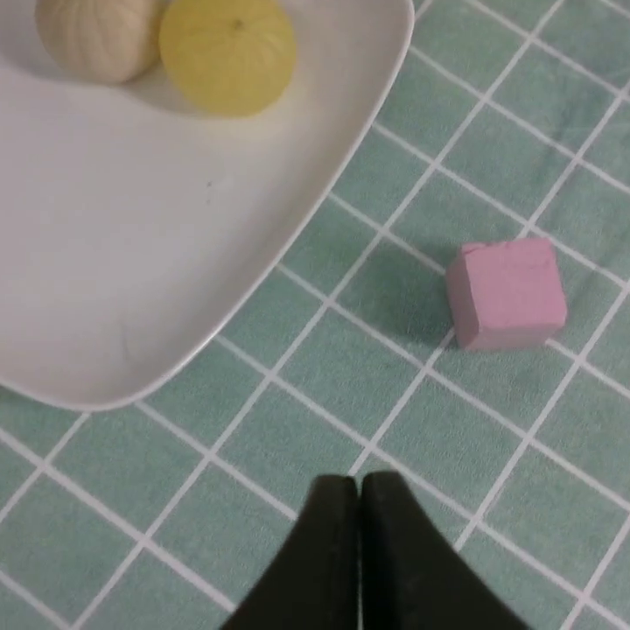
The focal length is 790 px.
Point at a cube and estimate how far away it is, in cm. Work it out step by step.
Position in the image: (502, 274)
Opposite edges: (449, 300), (561, 289)
Apparent size = √((561 - 449)² + (300 - 289)²) = 113 px
Real size ≈ 4.4 cm
Depth = focal length × real size / apparent size = 790 × 4.4 / 113 = 30.8 cm
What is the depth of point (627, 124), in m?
0.359
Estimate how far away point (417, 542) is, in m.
0.092
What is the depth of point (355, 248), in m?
0.336
